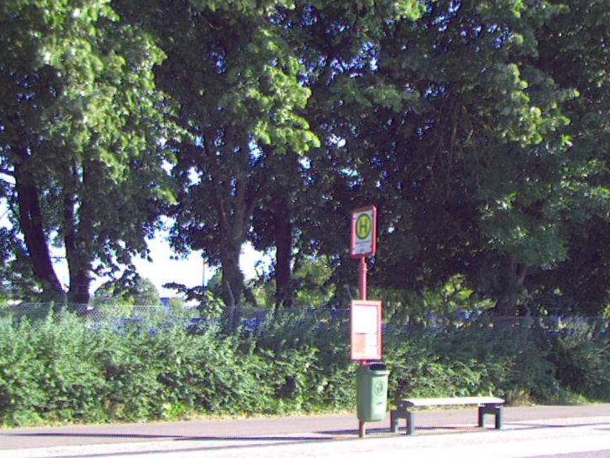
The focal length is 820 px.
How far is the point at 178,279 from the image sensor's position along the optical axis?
18074 millimetres

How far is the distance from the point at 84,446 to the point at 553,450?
5.98 m

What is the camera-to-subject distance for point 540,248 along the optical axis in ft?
52.0

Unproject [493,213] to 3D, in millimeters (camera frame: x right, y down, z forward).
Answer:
(3603, -243, 16610)

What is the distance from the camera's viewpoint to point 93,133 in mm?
11678

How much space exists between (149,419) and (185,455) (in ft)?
12.3

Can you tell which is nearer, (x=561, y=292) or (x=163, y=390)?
(x=163, y=390)

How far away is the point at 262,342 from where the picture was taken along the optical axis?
47.1 feet

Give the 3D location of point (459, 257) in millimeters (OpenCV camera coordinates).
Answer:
(4245, 805, 23611)

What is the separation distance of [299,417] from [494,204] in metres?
5.65

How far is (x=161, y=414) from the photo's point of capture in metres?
12.6

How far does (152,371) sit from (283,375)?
2883 millimetres

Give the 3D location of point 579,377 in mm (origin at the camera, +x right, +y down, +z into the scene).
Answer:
(6158, 3259, 19230)

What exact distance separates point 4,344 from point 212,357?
3379 mm

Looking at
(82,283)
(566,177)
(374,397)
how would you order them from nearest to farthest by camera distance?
(374,397) → (566,177) → (82,283)

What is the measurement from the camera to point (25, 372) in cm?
1115

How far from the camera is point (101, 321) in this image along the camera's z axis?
12828 millimetres

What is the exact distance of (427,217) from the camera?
20.7m

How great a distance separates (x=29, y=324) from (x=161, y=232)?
1704 centimetres

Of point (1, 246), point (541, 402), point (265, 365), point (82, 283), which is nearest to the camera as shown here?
point (265, 365)

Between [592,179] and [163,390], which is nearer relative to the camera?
[163,390]

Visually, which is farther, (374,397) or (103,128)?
(103,128)

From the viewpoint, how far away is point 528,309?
23.0m
